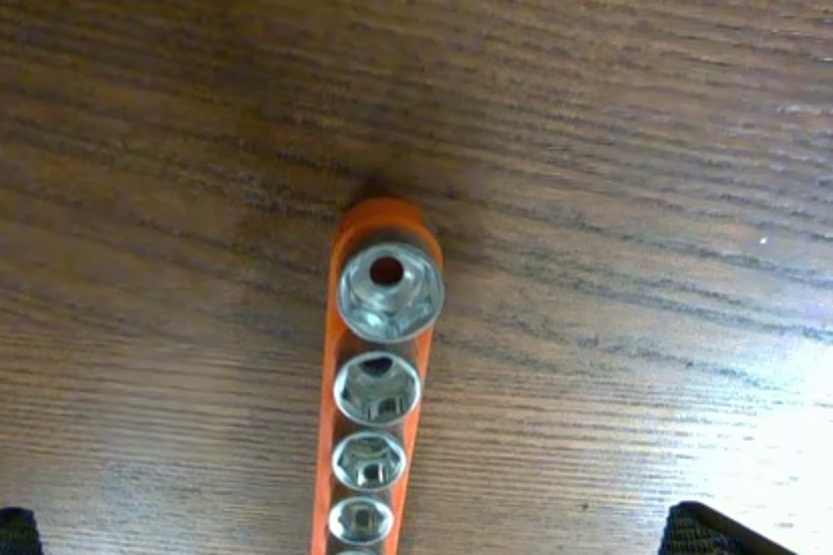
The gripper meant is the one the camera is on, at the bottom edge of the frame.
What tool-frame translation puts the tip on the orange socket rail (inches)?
0.2 right, then 1.6 up, then 1.1 forward
